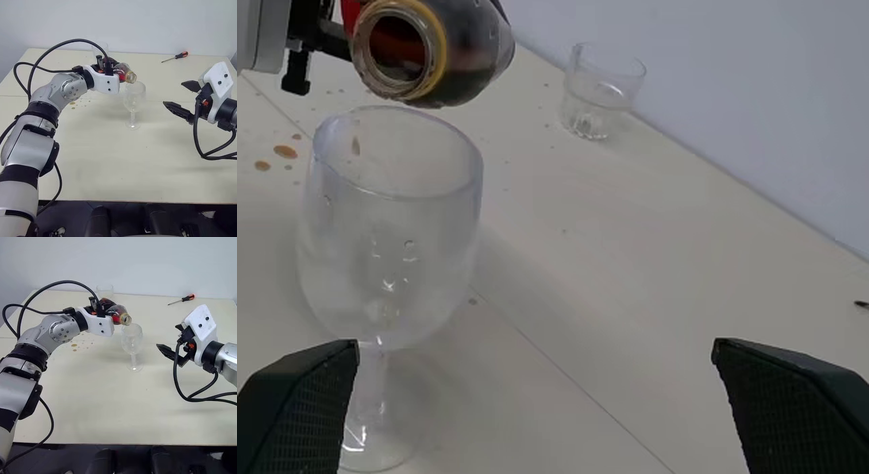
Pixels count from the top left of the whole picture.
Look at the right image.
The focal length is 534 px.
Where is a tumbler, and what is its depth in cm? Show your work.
Pixel: (602, 90)
Edges: (564, 82), (630, 102)
Apparent size = sqrt((630 - 564)^2 + (102 - 82)^2) = 69 px
Real size: about 7.6 cm
Depth = focal length * real size / apparent size = 534 * 7.6 / 69 = 58.8 cm
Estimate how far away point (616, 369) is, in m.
0.38
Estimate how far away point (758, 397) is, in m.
0.09
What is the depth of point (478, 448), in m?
0.31
